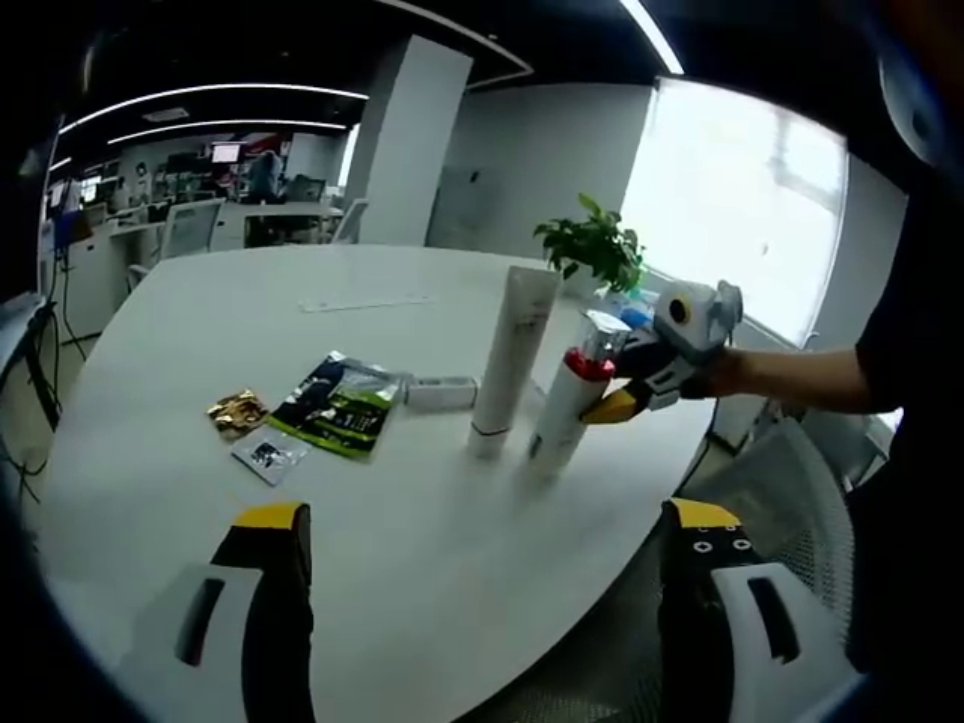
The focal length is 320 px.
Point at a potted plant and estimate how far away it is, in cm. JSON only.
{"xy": [594, 252], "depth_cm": 95.3}
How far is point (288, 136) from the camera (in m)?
3.818
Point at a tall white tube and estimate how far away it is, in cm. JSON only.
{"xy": [527, 302], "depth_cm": 24.0}
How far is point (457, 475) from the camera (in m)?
0.283
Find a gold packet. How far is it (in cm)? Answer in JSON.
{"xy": [238, 413], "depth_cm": 25.5}
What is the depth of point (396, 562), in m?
0.190
